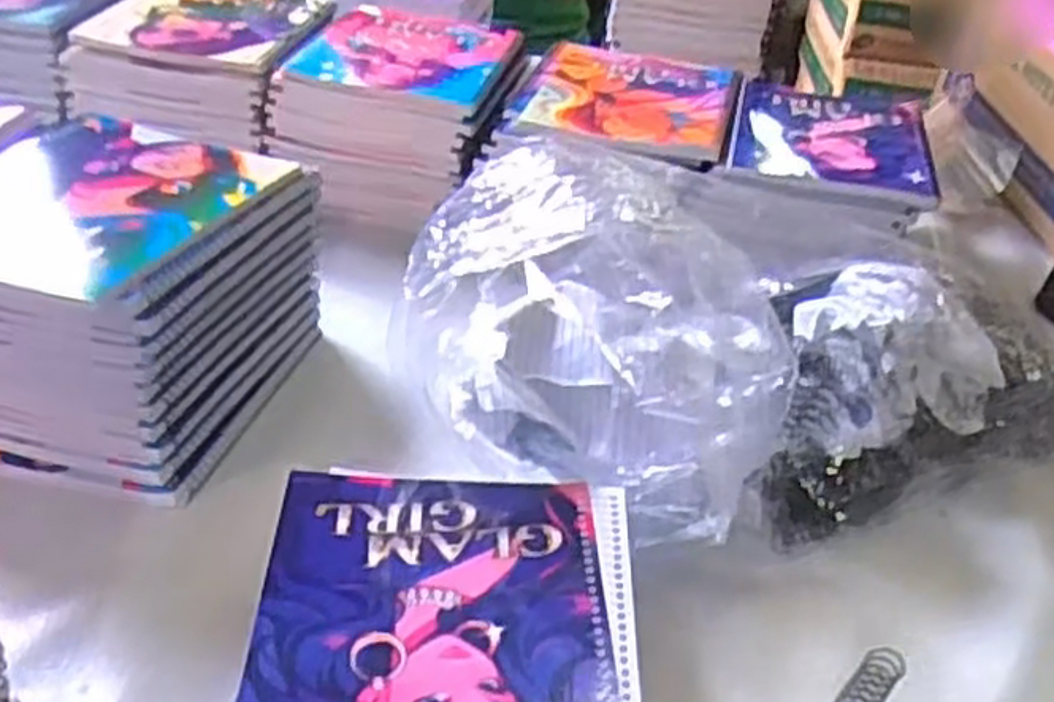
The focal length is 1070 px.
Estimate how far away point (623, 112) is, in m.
0.848
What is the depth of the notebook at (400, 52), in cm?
88.2
